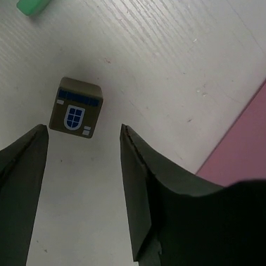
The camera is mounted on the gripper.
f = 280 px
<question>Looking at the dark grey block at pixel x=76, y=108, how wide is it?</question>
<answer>1.1 inches</answer>
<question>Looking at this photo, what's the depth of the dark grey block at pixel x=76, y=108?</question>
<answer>6.9 inches</answer>
